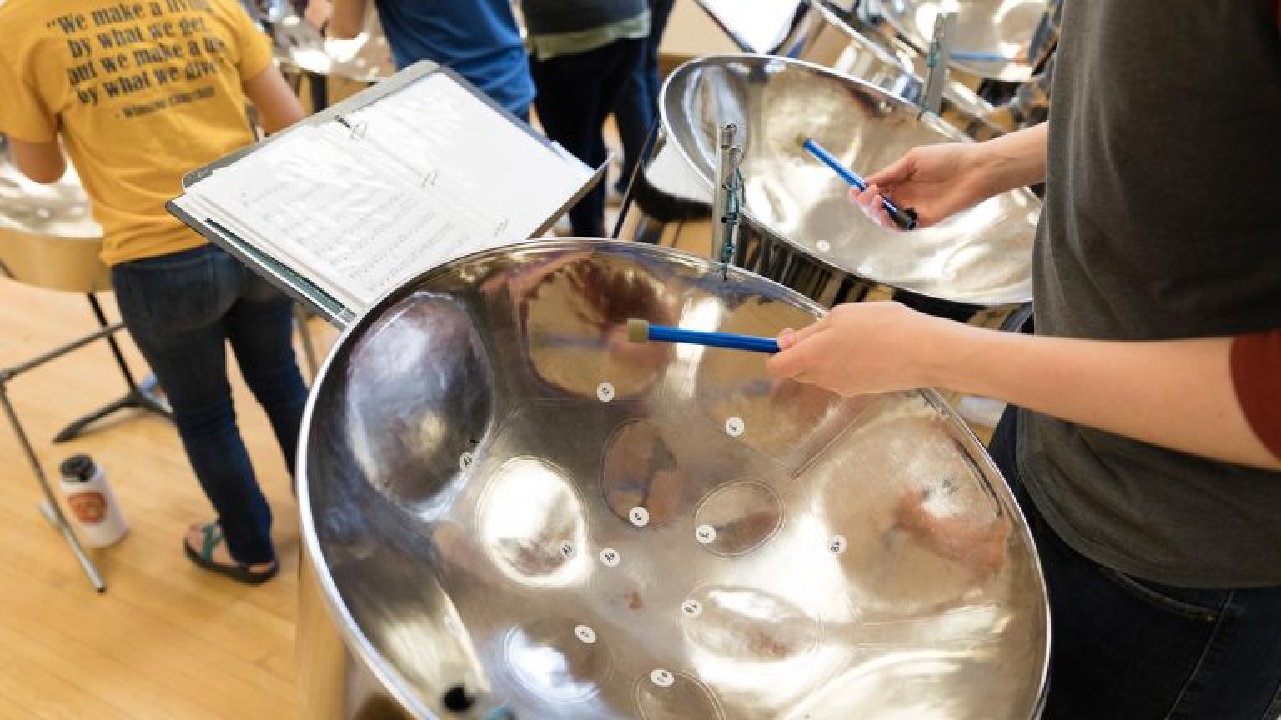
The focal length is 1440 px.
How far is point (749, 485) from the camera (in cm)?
158.3
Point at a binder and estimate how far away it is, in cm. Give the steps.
Position in the image: (381, 189)
Endpoints: (184, 222), (604, 165)
Span in pixels = √((604 - 184)² + (222 - 165)²) = 424 px
Physical span ≈ 51.1 cm
Distance = focal length · physical span / span in pixels = 1440 · 51.1 / 424 = 173.5 cm
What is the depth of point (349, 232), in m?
1.675
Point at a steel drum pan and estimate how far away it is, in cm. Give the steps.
Position in the image: (816, 199)
Endpoints: (663, 119), (1029, 282)
Span in pixels = √((1029 - 663)² + (282 - 119)²) = 401 px
Physical span ≈ 58.5 cm
Distance = focal length · physical span / span in pixels = 1440 · 58.5 / 401 = 210.1 cm
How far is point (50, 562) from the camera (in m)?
2.581
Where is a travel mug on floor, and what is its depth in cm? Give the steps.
Position in the image: (92, 502)
Endpoints: (72, 455), (110, 544)
Span in pixels = √((110 - 72)² + (544 - 455)²) = 97 px
Physical span ≈ 17.0 cm
Distance = focal length · physical span / span in pixels = 1440 · 17.0 / 97 = 252.4 cm
